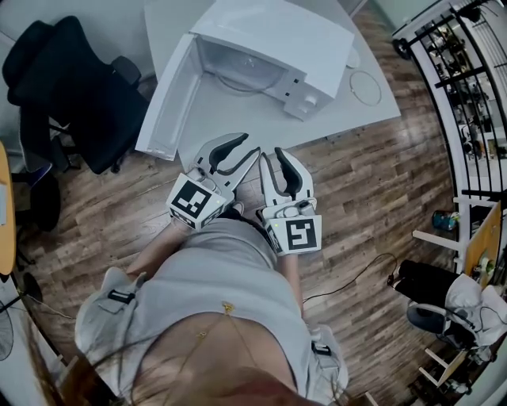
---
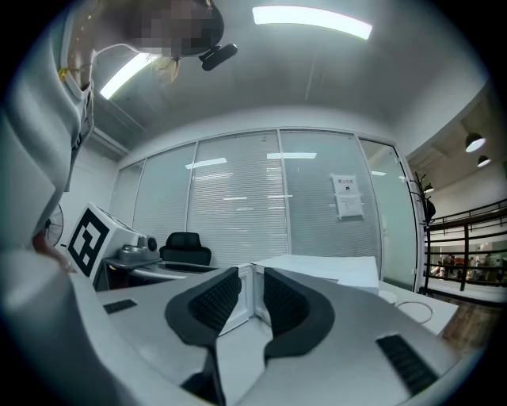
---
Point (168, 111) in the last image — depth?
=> 177 cm
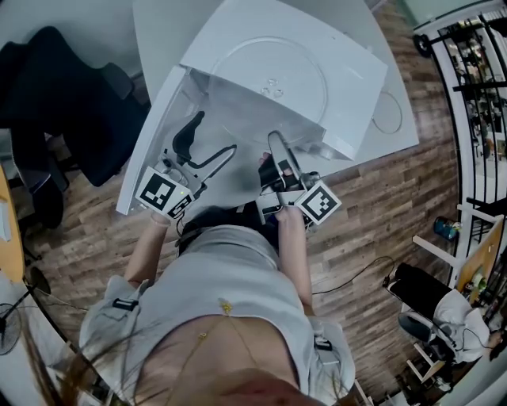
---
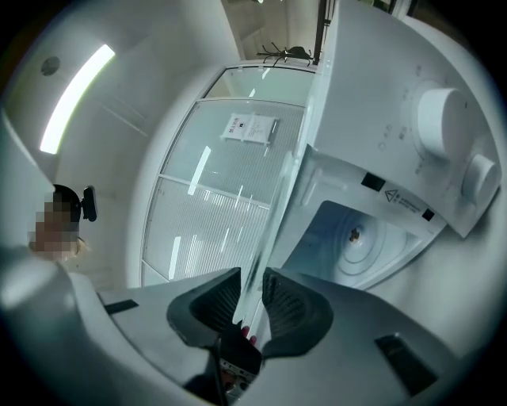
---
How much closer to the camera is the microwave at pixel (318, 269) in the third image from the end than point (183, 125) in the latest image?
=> 84 cm
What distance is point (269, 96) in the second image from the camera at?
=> 149 cm
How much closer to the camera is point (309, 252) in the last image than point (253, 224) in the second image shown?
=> 73 cm
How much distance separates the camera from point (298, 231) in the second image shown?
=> 106 cm
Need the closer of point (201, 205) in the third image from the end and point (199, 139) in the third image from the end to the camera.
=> point (201, 205) in the third image from the end
